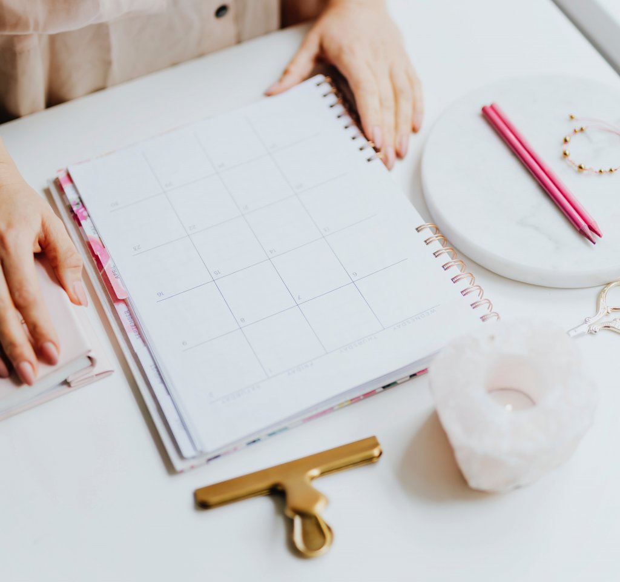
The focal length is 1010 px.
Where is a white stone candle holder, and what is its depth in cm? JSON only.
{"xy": [511, 401], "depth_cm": 60.1}
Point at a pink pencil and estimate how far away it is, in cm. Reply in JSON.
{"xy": [537, 173], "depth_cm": 70.9}
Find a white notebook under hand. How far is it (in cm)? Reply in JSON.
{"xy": [273, 268], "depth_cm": 67.2}
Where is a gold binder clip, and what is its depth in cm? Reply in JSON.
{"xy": [296, 491], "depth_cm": 59.5}
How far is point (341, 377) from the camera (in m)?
0.626
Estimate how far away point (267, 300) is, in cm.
65.7
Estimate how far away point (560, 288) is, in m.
0.683
